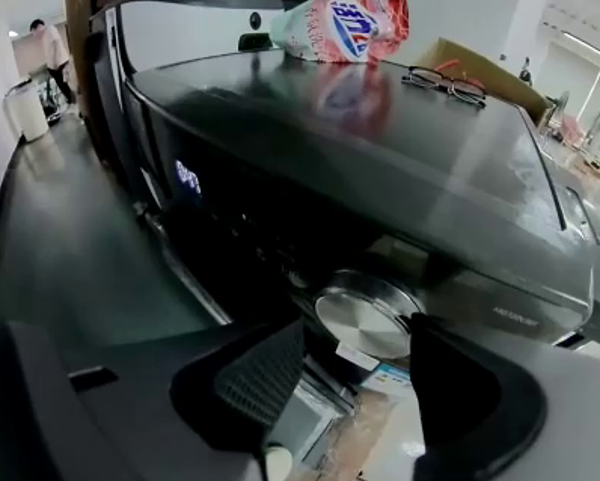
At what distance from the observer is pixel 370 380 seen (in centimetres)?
23.6

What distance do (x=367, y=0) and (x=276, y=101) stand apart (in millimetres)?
349

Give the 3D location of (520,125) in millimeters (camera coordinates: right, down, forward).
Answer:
(298, -151, 190)

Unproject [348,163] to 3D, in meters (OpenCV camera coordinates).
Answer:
(0.027, -0.043, 0.120)

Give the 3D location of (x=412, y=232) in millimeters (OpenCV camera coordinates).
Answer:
(48, -2, 89)

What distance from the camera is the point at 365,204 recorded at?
9.9 cm

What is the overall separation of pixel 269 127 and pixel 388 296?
13.2 centimetres

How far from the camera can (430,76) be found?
28.5 cm

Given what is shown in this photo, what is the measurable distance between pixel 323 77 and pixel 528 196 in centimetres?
22.3

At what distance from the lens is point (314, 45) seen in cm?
32.3

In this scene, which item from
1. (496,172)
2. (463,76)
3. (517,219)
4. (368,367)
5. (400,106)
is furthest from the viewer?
(463,76)

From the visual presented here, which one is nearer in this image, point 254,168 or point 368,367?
point 254,168

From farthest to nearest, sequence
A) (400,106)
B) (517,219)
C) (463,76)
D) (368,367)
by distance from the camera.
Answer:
(463,76) → (368,367) → (400,106) → (517,219)

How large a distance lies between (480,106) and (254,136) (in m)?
0.327

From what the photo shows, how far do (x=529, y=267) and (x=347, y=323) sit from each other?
0.311 ft

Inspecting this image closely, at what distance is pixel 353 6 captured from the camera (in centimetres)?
27.6

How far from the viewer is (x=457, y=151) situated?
113 millimetres

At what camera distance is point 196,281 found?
28.1 cm

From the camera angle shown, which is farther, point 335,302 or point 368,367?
point 368,367

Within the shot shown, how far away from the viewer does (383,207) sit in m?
0.098

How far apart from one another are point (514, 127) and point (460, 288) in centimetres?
27.3

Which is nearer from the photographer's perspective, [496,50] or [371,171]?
[371,171]

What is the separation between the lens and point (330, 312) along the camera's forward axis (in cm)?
12.0
